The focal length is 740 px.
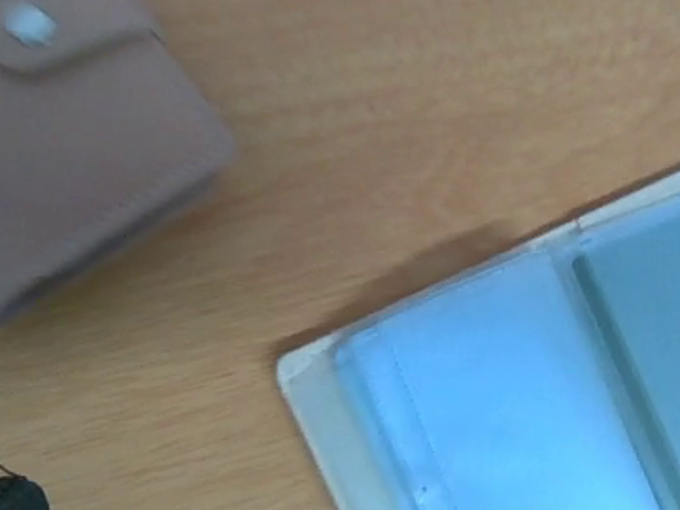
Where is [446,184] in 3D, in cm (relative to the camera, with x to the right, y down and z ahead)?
(3.2, -2.1, 22.1)

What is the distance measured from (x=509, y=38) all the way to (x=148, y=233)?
12.6 cm

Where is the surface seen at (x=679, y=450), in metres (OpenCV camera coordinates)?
(0.099, 0.057, 0.208)

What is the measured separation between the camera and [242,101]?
0.709ft

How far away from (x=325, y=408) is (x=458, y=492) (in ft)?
0.137

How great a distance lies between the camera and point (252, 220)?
0.690 feet

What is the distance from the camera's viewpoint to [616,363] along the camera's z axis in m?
0.212

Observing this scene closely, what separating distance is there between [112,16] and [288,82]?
0.051 meters

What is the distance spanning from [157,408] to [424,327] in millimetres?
74

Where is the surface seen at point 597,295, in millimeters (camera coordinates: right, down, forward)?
(77, 12, 216)

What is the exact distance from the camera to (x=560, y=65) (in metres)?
0.234

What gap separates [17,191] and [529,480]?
0.495ft

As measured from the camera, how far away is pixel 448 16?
0.231 m

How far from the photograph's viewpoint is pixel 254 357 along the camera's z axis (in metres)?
0.203

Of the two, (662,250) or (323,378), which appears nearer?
(323,378)

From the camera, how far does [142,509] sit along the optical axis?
19.2 centimetres

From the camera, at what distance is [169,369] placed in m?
0.200

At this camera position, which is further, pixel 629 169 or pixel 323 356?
pixel 629 169

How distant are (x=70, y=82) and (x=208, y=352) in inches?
3.05

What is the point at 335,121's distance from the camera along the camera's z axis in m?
0.219
